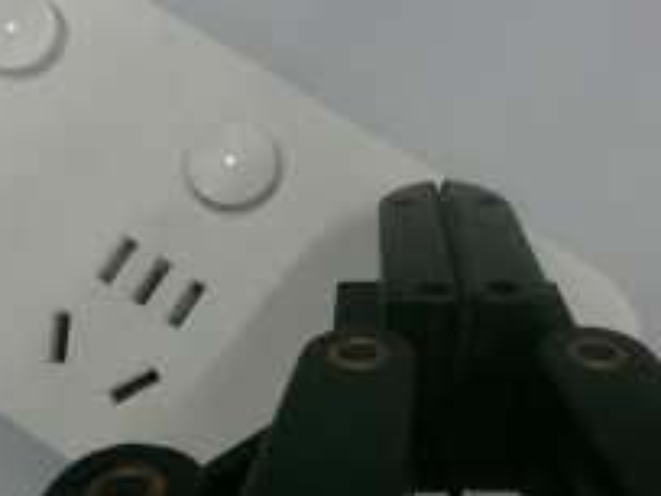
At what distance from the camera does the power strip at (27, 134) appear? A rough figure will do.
12cm
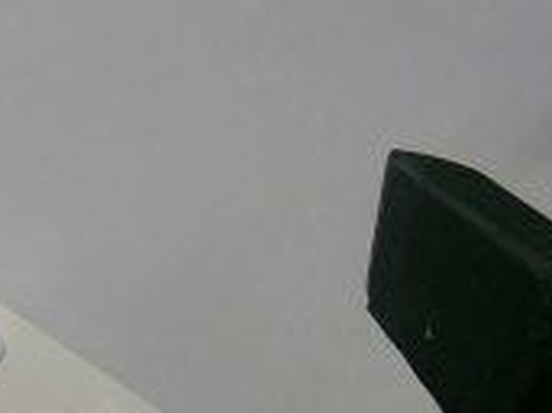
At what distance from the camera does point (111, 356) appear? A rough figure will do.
24cm
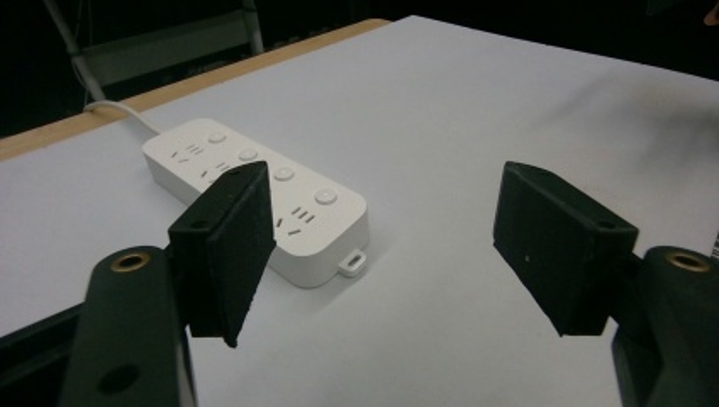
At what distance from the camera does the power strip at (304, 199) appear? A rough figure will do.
25cm
